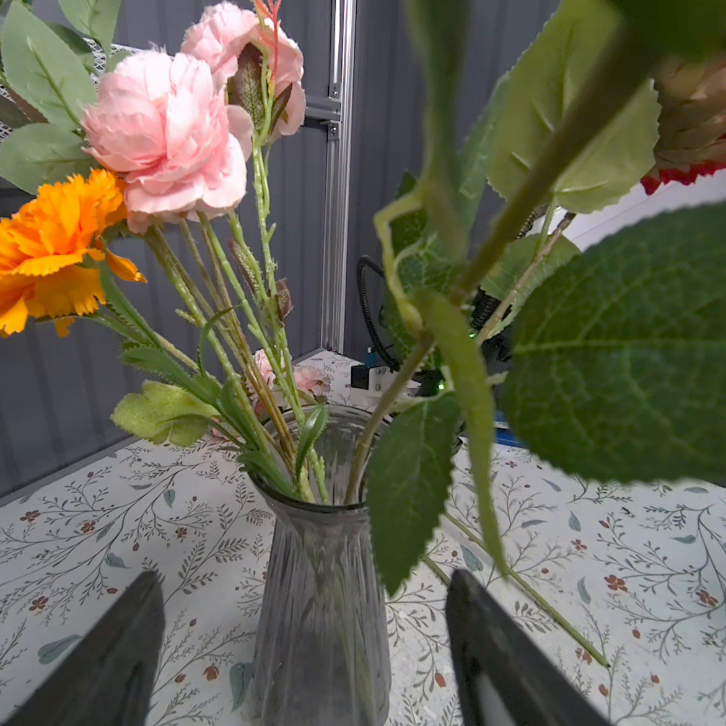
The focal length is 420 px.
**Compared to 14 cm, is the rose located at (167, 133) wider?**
Nope

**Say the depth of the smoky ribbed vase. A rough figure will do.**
25 cm

